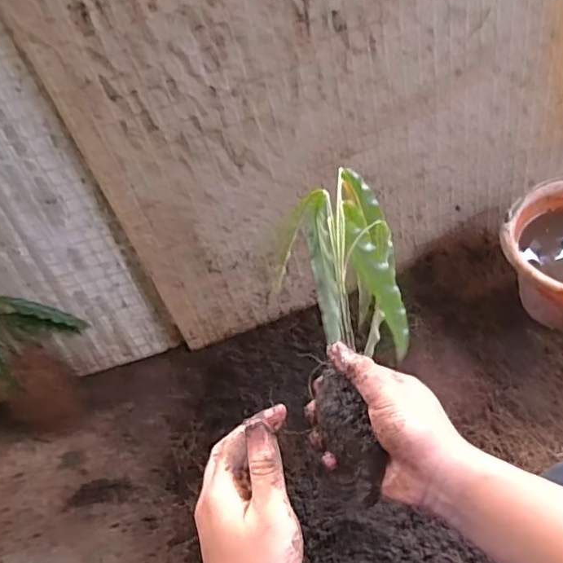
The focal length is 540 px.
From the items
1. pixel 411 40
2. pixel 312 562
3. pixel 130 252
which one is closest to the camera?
pixel 312 562

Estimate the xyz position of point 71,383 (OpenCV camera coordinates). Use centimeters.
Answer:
(-33.8, 17.1, 92.2)

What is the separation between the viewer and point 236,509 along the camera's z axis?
11.71 inches

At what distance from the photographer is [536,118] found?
86.4 centimetres

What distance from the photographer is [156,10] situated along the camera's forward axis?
25.86 inches

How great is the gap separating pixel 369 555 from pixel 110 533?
1.362 feet

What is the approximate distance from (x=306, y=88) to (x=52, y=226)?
15.67 inches

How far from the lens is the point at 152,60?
685mm

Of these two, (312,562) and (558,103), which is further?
(558,103)

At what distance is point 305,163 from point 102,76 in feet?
0.94

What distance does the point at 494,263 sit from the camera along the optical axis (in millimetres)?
937

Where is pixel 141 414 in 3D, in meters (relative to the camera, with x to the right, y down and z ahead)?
(-0.225, 0.222, 0.907)

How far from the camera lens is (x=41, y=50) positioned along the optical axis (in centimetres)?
65.4

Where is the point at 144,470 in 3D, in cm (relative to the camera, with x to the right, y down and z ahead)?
(-21.5, 30.6, 87.6)

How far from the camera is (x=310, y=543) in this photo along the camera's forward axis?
2.218ft

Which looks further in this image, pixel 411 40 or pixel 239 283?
pixel 239 283

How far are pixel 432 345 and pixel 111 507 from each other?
562mm

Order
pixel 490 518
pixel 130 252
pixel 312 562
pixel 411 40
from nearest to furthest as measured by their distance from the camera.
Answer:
pixel 490 518 → pixel 312 562 → pixel 411 40 → pixel 130 252

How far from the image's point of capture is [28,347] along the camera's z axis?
0.88m

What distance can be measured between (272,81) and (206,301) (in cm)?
36.2

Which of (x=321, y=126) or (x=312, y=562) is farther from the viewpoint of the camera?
(x=321, y=126)

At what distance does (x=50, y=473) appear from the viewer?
881mm

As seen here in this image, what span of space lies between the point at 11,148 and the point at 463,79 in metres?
0.62
